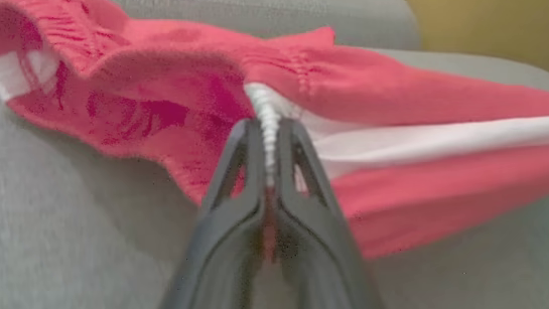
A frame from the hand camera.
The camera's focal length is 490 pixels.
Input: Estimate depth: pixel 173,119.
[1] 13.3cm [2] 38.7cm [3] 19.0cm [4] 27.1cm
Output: 3
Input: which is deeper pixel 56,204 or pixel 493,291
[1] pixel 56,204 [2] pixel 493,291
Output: 2
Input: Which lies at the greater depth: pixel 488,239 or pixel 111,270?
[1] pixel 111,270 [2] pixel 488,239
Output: 2
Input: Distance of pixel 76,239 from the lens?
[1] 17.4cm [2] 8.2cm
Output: 1
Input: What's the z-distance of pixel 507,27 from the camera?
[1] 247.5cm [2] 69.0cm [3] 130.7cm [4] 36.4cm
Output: 2
